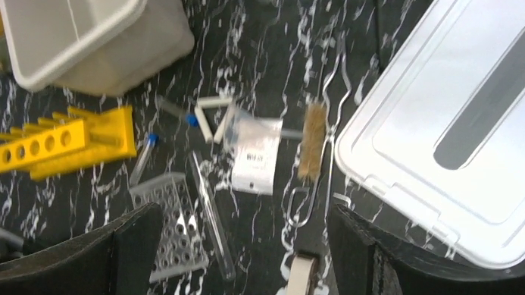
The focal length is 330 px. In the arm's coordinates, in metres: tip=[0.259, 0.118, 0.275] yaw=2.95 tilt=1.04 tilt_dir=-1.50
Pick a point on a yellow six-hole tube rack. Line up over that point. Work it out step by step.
Yellow six-hole tube rack: at (75, 140)
Spot straight below the gripper: (338, 206)
Gap right in the picture ≈ -0.327 m
Gap up in the picture ≈ 0.088 m
Picture right, in the arm's axes = (cos(yaw), sin(yaw)) = (cos(2.95), sin(2.95)) = (-0.982, 0.190)
Picture up, in the arm's axes = (-sin(yaw), cos(yaw)) = (-0.190, -0.982)
Move = gap right · picture right + gap up · picture up = -0.327 · (-0.982, 0.190) + 0.088 · (-0.190, -0.982) = (0.304, -0.149) m
New position = tip + move = (0.259, 0.118) + (0.304, -0.149) = (0.563, -0.031) m
Length of the move = √(0.304² + (-0.149)²) = 0.339 m
Lined up before moving (within 0.02 m)? 0.339 ≥ 0.02, so no
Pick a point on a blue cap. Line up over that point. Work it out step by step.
Blue cap: at (191, 117)
Spot straight below the gripper: (338, 206)
Gap right in the picture ≈ -0.200 m
Gap up in the picture ≈ 0.125 m
Picture right, in the arm's axes = (cos(yaw), sin(yaw)) = (cos(2.95), sin(2.95)) = (-0.982, 0.190)
Picture up, in the arm's axes = (-sin(yaw), cos(yaw)) = (-0.190, -0.982)
Move = gap right · picture right + gap up · picture up = -0.200 · (-0.982, 0.190) + 0.125 · (-0.190, -0.982) = (0.173, -0.161) m
New position = tip + move = (0.259, 0.118) + (0.173, -0.161) = (0.432, -0.043) m
Length of the move = √(0.173² + (-0.161)²) = 0.236 m
Lined up before moving (within 0.02 m)? 0.236 ≥ 0.02, so no
